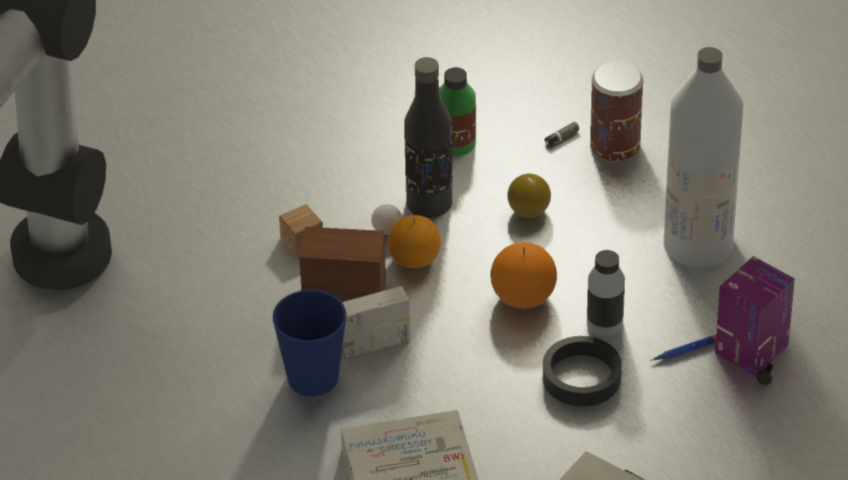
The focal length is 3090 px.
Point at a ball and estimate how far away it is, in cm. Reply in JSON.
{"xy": [529, 195], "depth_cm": 389.5}
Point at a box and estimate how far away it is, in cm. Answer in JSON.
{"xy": [754, 315], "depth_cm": 366.2}
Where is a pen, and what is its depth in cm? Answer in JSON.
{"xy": [686, 348], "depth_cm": 375.1}
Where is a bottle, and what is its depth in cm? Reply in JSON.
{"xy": [460, 109], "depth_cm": 396.6}
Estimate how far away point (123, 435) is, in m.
3.67
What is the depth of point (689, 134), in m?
3.72
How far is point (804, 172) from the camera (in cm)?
398.8
